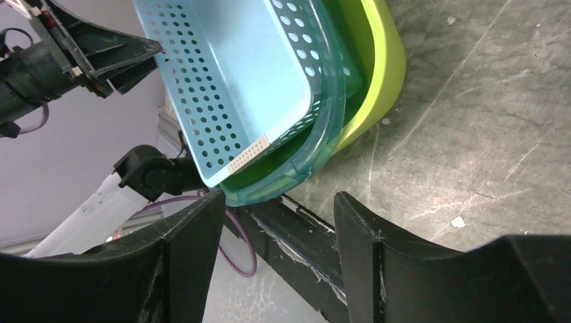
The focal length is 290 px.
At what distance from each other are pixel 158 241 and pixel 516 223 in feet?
0.776

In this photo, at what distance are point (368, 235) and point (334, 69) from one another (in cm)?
14.5

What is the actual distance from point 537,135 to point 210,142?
0.319m

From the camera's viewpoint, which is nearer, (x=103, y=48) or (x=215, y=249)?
(x=215, y=249)

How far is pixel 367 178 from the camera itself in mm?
299

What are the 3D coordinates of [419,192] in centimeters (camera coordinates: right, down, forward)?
(11.4, 2.8, 25.9)

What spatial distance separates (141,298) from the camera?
0.067 meters

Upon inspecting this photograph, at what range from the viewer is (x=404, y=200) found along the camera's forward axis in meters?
0.270

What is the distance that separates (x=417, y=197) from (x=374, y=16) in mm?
158

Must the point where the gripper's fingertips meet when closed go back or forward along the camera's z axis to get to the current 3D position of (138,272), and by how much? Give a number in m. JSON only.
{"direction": "back", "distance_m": 0.083}

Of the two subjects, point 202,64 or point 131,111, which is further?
point 131,111

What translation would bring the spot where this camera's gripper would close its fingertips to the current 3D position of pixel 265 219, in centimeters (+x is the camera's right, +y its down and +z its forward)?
(-3.2, 6.9, 28.5)

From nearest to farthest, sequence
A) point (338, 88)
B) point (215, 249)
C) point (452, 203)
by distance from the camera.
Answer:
1. point (215, 249)
2. point (338, 88)
3. point (452, 203)

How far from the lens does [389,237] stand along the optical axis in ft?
0.272

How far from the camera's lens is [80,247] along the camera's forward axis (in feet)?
1.380

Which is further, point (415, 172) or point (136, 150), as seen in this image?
point (136, 150)

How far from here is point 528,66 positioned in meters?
0.193

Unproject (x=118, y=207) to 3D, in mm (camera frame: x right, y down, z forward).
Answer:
(-257, 71, 432)

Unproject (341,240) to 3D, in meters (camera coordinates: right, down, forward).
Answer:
(0.022, 0.035, 0.126)

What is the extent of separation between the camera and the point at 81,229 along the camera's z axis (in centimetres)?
41.7

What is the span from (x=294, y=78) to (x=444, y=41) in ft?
0.481

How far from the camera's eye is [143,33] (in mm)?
641

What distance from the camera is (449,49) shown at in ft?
0.749

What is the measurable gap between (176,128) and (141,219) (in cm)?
28.9

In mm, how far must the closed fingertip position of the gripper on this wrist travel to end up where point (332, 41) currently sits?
123

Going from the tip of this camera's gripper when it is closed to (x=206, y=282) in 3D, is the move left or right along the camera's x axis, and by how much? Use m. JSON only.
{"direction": "left", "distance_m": 0.029}

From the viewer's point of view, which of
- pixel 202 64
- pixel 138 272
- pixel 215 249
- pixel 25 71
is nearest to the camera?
pixel 138 272
